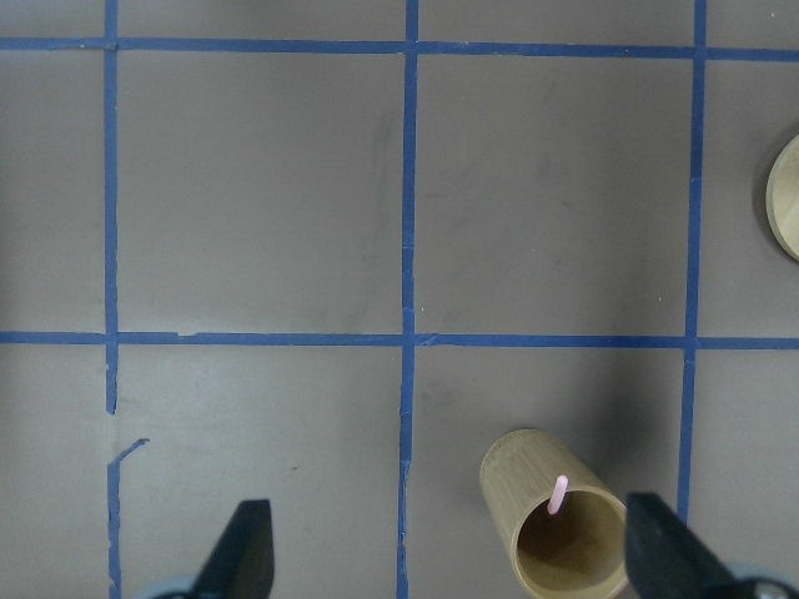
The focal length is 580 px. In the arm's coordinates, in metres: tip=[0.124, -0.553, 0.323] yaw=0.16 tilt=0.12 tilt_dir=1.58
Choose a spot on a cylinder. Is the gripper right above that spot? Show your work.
Cylinder: pixel (567, 554)
Going straight down, the gripper lands at: (411, 371)
Gap right in the picture ≈ 0.111 m
Gap up in the picture ≈ -0.131 m
Picture right, in the arm's axes = (cos(yaw), sin(yaw)) = (cos(0.16), sin(0.16)) = (0.987, 0.159)
Picture up, in the arm's axes = (-sin(yaw), cos(yaw)) = (-0.159, 0.987)
Move = gap right * picture right + gap up * picture up = 0.111 * (0.987, 0.159) + (-0.131) * (-0.159, 0.987) = (0.130, -0.112) m
Target = tip + move = (0.124, -0.553) + (0.130, -0.112) = (0.254, -0.665) m
Distance to move = sqrt(0.130^2 + (-0.112)^2) = 0.172 m
Lined up (within 0.02 m)? 0.172 >= 0.02, so no
